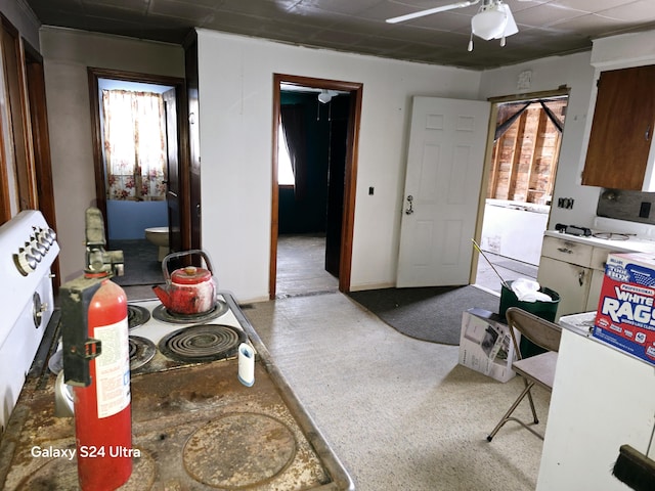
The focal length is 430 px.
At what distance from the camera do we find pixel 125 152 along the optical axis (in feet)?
19.3

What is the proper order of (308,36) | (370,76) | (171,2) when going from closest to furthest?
(171,2) → (308,36) → (370,76)

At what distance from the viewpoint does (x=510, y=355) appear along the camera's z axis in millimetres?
2783

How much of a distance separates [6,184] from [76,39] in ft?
6.60

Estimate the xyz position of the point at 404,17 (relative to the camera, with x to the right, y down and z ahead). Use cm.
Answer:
(43, -127, 240)

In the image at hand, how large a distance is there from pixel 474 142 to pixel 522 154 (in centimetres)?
279

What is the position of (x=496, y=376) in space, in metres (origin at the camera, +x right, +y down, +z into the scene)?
(1.11, 0.87, 2.84)

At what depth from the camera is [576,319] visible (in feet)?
5.05

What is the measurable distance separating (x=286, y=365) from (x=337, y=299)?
1440 millimetres

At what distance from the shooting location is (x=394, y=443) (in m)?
2.18

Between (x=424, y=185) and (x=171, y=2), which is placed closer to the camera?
(x=171, y=2)

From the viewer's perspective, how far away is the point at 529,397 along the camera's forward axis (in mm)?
2307

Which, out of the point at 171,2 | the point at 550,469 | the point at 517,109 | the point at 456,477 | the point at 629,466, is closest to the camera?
the point at 629,466

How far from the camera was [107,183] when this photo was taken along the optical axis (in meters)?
5.87

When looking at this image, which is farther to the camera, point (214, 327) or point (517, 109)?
point (517, 109)

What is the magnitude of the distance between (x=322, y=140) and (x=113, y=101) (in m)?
3.20

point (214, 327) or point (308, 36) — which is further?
point (308, 36)

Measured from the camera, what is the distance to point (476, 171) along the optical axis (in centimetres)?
469

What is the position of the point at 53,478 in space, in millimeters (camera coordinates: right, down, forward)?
(-496, 422, 781)

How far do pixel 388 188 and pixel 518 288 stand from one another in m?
1.92

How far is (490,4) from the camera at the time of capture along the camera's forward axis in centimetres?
208

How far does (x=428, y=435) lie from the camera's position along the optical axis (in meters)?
2.26

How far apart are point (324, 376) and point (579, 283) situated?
2.04 metres
